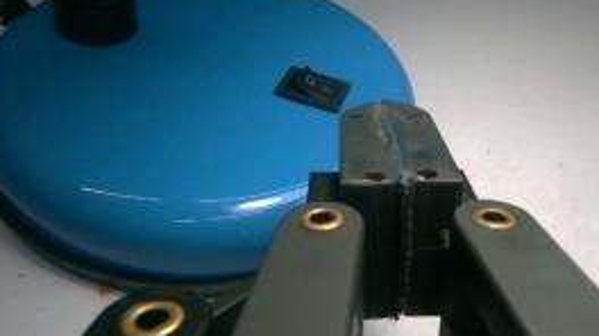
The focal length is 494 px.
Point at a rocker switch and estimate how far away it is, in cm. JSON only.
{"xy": [312, 85], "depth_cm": 15.9}
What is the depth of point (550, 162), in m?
0.19
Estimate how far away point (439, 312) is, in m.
0.09
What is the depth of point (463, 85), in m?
0.22
